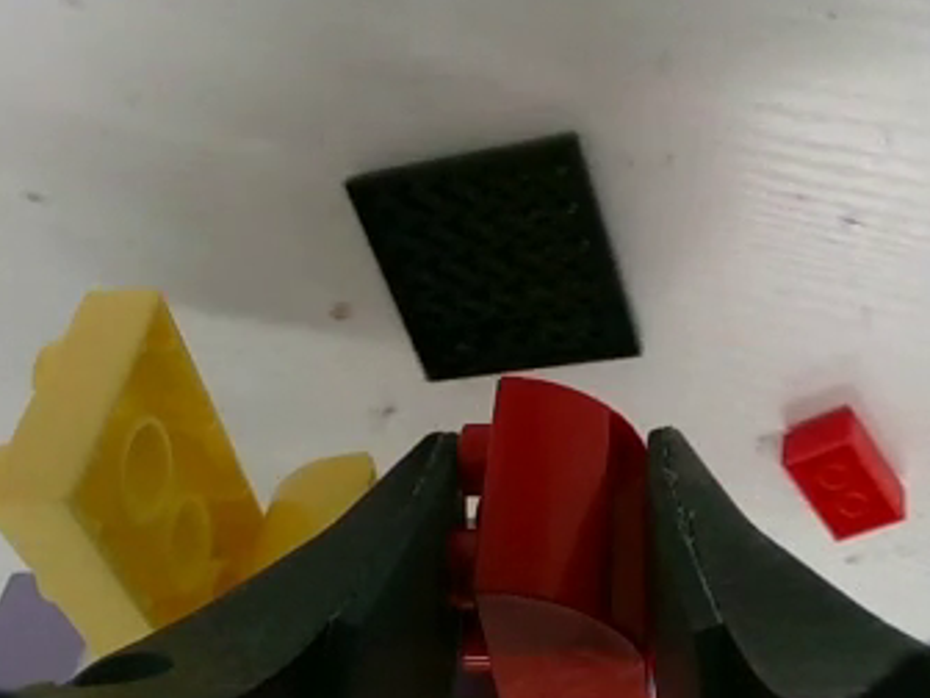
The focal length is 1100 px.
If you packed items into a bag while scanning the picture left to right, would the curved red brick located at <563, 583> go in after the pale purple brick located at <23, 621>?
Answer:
Yes.
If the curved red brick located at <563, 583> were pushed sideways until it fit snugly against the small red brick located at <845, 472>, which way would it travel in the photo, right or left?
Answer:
Right.
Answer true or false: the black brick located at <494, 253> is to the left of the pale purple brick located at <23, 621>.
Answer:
False.
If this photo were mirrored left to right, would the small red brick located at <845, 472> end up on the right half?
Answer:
No.
